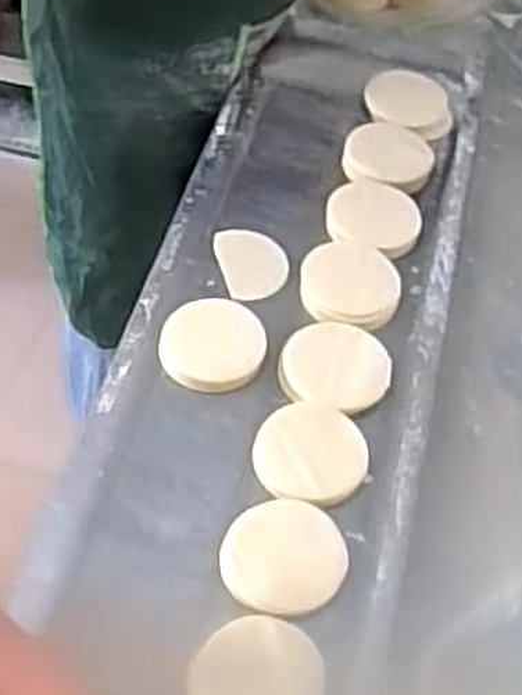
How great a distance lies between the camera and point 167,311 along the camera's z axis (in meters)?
0.79

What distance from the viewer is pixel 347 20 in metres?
1.16

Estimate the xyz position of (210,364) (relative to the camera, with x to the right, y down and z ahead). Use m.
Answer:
(-0.044, 0.015, 0.744)

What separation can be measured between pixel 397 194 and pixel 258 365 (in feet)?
0.85

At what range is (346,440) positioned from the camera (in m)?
0.71

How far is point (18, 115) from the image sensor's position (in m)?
2.21

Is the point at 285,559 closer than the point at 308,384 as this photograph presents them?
Yes

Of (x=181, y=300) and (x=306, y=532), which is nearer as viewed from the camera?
(x=306, y=532)

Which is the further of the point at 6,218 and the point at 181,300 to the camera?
the point at 6,218

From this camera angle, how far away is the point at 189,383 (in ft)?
2.43

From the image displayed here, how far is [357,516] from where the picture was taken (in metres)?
0.69

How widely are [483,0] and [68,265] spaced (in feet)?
2.10

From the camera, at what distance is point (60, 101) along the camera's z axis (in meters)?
1.01

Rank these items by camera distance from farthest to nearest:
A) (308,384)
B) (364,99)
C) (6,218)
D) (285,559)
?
(6,218), (364,99), (308,384), (285,559)

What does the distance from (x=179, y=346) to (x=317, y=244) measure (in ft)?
0.59

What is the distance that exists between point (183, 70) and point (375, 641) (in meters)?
0.63

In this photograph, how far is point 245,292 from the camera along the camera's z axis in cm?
80.9

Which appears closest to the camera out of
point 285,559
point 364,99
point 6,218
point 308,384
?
point 285,559

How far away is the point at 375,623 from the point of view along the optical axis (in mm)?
647

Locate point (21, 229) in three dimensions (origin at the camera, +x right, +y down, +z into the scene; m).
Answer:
(-0.533, -0.260, 1.943)

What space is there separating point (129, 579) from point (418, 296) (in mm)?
380

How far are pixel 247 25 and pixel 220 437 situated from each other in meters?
0.48

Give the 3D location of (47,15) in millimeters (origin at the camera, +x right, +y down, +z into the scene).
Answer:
(-224, -345, 928)
